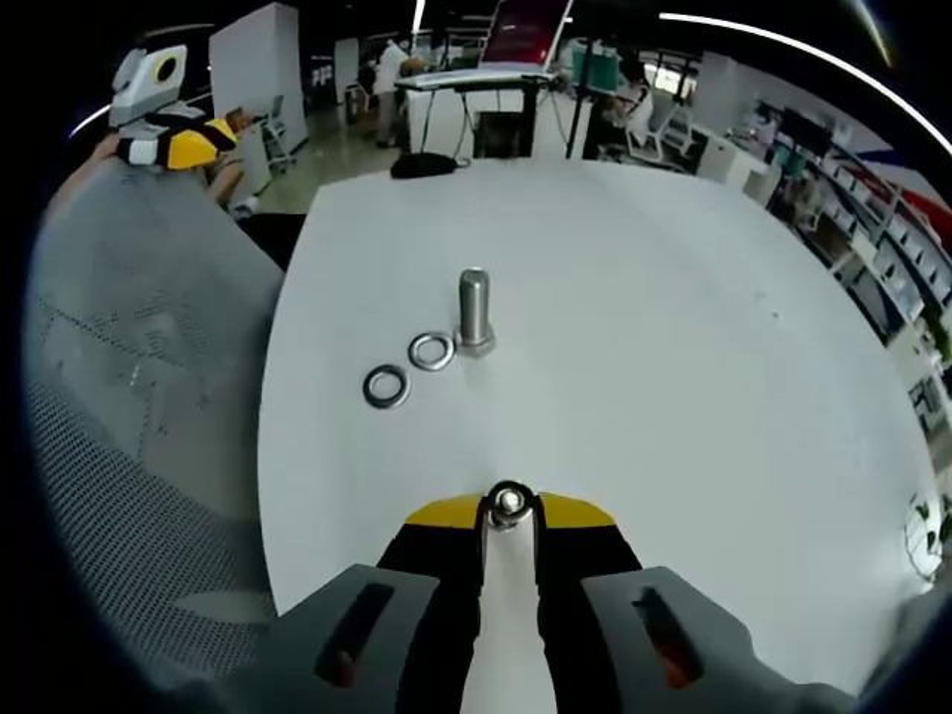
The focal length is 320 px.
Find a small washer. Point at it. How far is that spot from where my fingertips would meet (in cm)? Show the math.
Where the fingertips would meet: pixel (525, 484), depth ≈ 12.8 cm
Small washer: pixel (421, 341), depth ≈ 24.0 cm
Ahead = object depth - fingertip depth = 24.0 - 12.8 = 11.2 cm
Right of the fingertips ≈ -7.2 cm
Down from the fingertips ≈ -6.7 cm
Distance = √(ahead² + right² + down²) = √(11.2² + (-7.2)² + (-6.7)²) = 14.9 cm
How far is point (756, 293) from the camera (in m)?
0.334
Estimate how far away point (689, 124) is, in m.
2.372
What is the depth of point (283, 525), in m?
0.146
